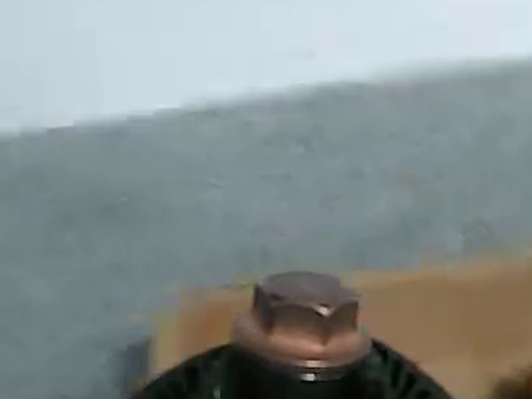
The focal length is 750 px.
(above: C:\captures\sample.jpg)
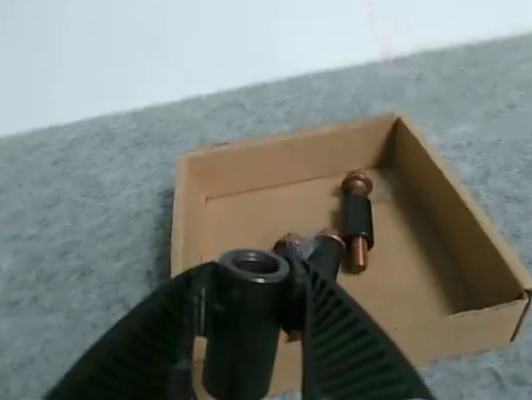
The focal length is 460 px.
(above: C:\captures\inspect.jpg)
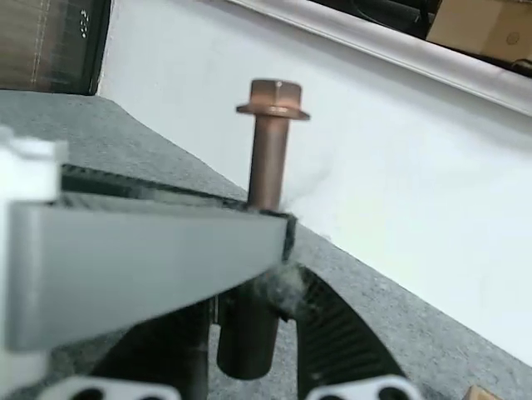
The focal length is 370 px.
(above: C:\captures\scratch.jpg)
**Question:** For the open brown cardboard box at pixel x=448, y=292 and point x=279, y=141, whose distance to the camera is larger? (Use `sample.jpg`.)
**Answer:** Point x=279, y=141, by depth.

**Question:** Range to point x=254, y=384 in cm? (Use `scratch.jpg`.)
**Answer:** Roughly 26.2 centimeters.

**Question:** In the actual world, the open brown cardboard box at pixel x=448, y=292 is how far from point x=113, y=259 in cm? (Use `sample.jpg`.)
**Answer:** That's roughly 14.7 centimeters.

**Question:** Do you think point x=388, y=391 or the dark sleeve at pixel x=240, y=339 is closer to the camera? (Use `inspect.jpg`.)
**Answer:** Pretty sure it's point x=388, y=391.

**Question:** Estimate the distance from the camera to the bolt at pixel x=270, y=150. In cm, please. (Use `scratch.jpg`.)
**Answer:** Roughly 10.8 centimeters.

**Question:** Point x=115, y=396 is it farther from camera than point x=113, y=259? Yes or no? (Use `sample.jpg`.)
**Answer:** no

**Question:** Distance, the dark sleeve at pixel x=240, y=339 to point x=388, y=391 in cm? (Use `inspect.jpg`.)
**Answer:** 4.5 centimeters

